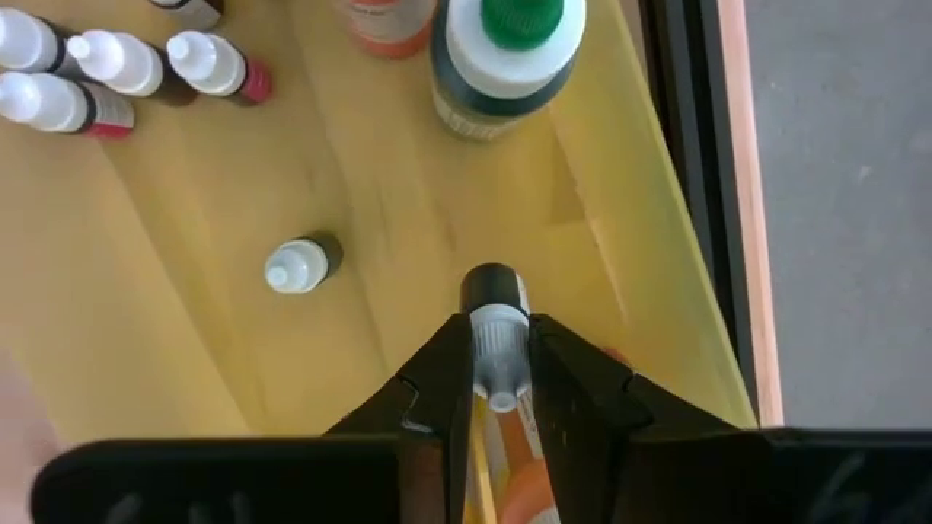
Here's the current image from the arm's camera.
Prompt: If the photo is rotated 180 degrees, on which side of the small bottle seen at (222,73) does the green cap seen at (510,28) appear, right or left?
Response: left

Prompt: Suppose scene points in front of the lens get negative z values. Which object's z is the minimum of the two, the green cap seen at (510,28) or the small bottle seen at (222,73)?
Response: the small bottle

Prompt: Suppose the robot picks up the white cap seen at (296,264), then the green cap seen at (510,28). Which way does its hand move between the picks, right or left?
Response: right

Prompt: A gripper starting at the camera moves straight at a fixed speed. Which of the small bottle seen at (222,73) or the green cap seen at (510,28) takes more time to reach?
Response: the small bottle

Prompt: Suppose the gripper picks items starting from the bottom of the frame and working up. Which of the green cap seen at (510,28) or the white cap seen at (296,264) does it pick second?
Response: the green cap

Prompt: Which side edge of the frame is the white cap seen at (296,264) closest to: right or left?
Response: left

